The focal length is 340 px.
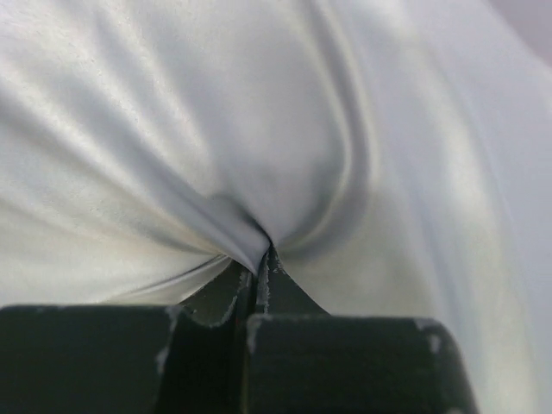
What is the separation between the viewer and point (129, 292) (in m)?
0.136

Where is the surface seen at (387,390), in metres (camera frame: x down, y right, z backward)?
(0.016, 0.010, -0.029)

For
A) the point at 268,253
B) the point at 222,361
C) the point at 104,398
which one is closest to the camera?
the point at 104,398

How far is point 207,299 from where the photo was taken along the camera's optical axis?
8.4cm

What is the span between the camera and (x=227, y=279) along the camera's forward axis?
0.099 meters

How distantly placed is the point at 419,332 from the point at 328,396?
11 millimetres

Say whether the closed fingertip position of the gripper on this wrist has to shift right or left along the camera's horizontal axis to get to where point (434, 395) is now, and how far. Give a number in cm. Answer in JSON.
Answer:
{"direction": "right", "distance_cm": 2.0}

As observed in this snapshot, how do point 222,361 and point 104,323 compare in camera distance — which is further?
point 222,361

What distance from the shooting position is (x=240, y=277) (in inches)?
4.00

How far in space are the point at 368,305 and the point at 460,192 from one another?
67mm

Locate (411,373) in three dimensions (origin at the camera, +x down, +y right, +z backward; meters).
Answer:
(0.015, 0.012, -0.030)

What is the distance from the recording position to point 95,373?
3.0cm

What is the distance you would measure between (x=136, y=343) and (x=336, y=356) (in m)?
0.019

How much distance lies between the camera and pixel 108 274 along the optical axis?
0.447ft

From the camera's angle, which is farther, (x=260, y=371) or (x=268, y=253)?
(x=268, y=253)

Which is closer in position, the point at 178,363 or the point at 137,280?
the point at 178,363

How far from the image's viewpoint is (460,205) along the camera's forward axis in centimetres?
15.4

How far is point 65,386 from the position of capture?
1.16 inches

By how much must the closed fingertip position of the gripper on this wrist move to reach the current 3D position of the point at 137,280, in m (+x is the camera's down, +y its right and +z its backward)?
(0.011, -0.050, 0.013)

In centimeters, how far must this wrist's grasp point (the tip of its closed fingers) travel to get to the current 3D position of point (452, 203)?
9.0

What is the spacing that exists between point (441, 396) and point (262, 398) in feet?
0.051

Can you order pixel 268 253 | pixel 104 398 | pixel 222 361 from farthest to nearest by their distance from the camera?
pixel 268 253 → pixel 222 361 → pixel 104 398

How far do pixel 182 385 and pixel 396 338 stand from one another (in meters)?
0.026

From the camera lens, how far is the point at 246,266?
112mm

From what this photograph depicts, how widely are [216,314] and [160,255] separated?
0.073 m

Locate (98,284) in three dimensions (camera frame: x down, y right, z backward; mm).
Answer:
(30, -71, -136)
